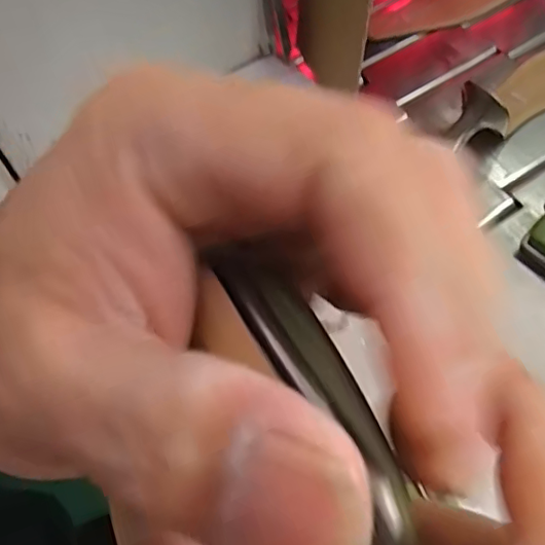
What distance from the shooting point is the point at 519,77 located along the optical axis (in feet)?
1.739

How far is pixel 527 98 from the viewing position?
513mm

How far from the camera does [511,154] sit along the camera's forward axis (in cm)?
49.5

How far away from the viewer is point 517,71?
537mm
